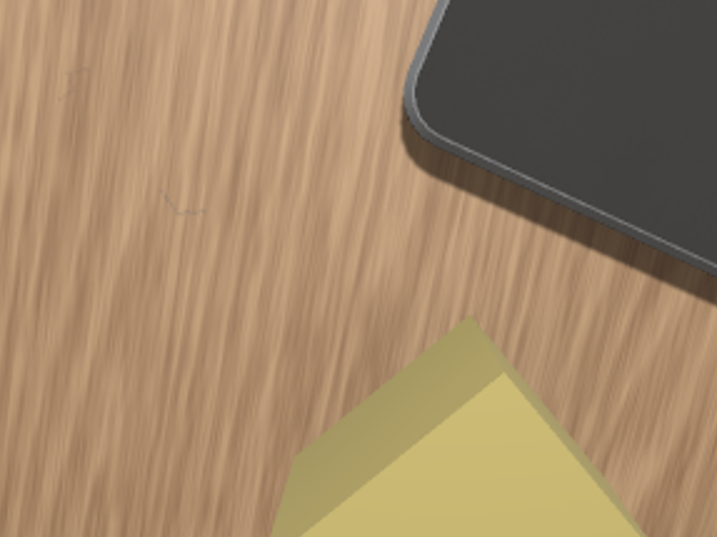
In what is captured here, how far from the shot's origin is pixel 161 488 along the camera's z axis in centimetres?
16.9

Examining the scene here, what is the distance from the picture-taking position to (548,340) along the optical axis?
16.3cm

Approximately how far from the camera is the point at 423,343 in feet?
0.538

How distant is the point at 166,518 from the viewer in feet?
0.558

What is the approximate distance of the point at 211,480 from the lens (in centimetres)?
16.9

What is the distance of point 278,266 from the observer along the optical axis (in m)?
0.163

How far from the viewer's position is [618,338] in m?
0.162

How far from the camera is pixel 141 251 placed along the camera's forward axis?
0.163 meters

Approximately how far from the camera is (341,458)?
0.141 m
